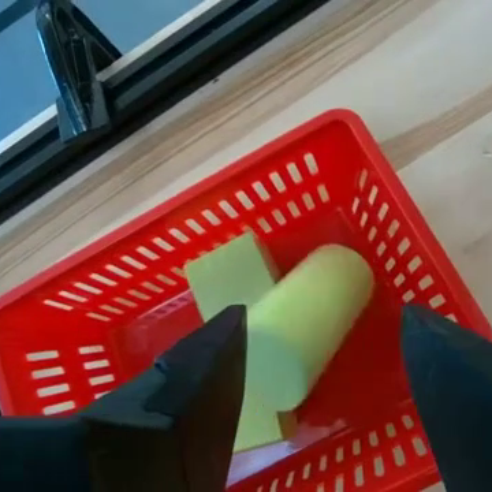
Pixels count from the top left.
Prompt: How far is the fingertip position from the red tray seen at (94,295)? A rough figure will do.
Response: Around 4 inches

Prompt: Robot, how far are your fingertips from the flat green block seen at (224,274)? A rough figure will do.
Response: Around 3 inches

Prompt: How far is the light green cylinder seen at (306,321) from where the picture was taken? A rough figure will do.
Response: Around 6 inches

